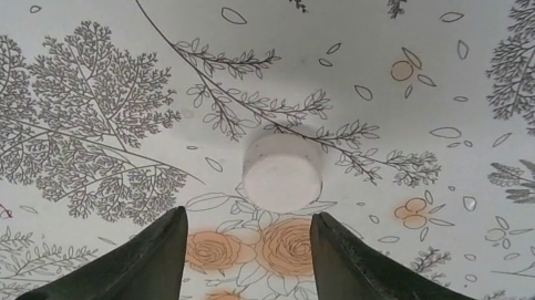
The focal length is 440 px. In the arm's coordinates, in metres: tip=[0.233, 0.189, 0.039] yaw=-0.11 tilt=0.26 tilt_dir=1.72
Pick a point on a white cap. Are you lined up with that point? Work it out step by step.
White cap: at (283, 169)
Going straight down, the gripper lands at: (249, 187)
Gap right in the picture ~ 0.011 m
Gap up in the picture ~ 0.007 m
Picture right, in the arm's axes = (cos(yaw), sin(yaw)) = (cos(-0.11), sin(-0.11)) = (0.994, -0.110)
Picture up, in the arm's axes = (-sin(yaw), cos(yaw)) = (0.110, 0.994)
Move = gap right * picture right + gap up * picture up = 0.011 * (0.994, -0.110) + 0.007 * (0.110, 0.994) = (0.012, 0.006) m
New position = tip + move = (0.233, 0.189) + (0.012, 0.006) = (0.245, 0.195) m
Length of the move = sqrt(0.012**2 + 0.006**2) = 0.013 m
Lined up (within 0.02 m)? 0.013 < 0.02, so yes
